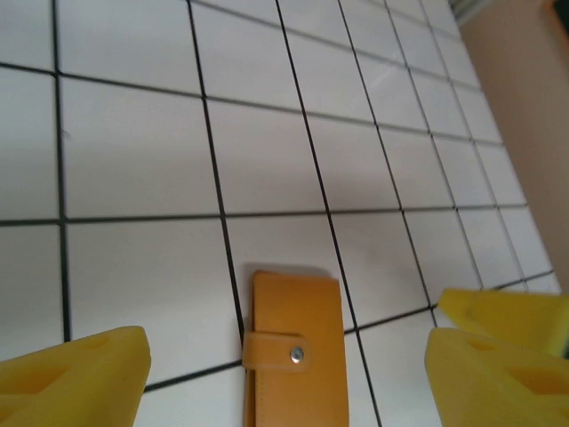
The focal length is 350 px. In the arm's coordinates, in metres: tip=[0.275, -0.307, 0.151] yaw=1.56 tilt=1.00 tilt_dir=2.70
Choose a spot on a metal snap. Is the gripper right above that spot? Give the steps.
Metal snap: at (297, 353)
Going straight down, the gripper lands at: (154, 356)
Offset right in the image ≈ 0.083 m
Offset up in the image ≈ 0.003 m
Image right, in the arm's axes = (cos(yaw), sin(yaw)) = (cos(1.56), sin(1.56)) = (0.011, 1.000)
Image up, in the arm's axes = (-sin(yaw), cos(yaw)) = (-1.000, 0.011)
Move = offset right × image right + offset up × image up = 0.083 × (0.011, 1.000) + 0.003 × (-1.000, 0.011) = (-0.002, 0.083) m
New position = tip + move = (0.275, -0.307) + (-0.002, 0.083) = (0.273, -0.224) m
Length of the move = √((-0.002)² + 0.083²) = 0.083 m
Lined up (within 0.02 m)? 0.083 ≥ 0.02, so no
